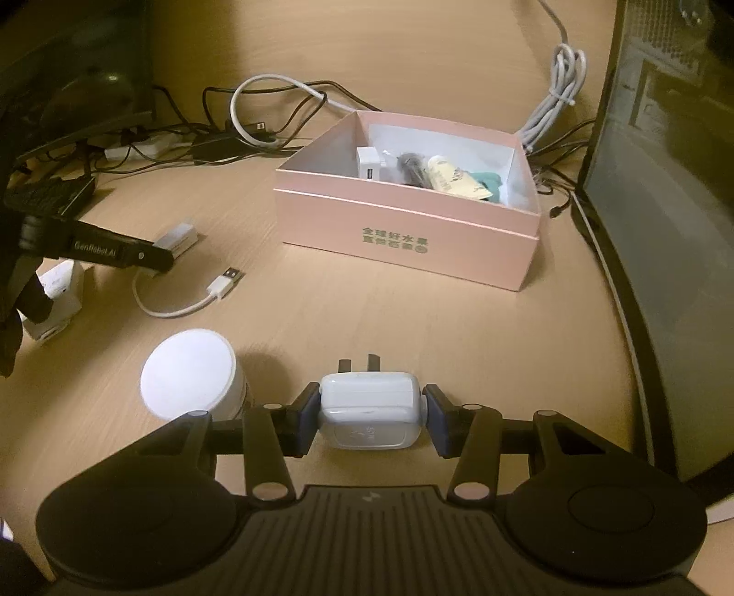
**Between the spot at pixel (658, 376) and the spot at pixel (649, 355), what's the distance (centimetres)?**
about 1.8 cm

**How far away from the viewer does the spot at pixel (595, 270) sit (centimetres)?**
about 27.4 cm

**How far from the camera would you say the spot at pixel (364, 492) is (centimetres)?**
about 5.7 cm

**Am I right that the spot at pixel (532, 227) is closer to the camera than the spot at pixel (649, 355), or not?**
no

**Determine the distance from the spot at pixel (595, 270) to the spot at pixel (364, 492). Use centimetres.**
about 31.2 cm

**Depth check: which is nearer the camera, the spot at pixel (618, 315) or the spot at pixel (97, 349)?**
the spot at pixel (97, 349)

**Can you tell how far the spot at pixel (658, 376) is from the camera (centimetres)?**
about 14.7 cm

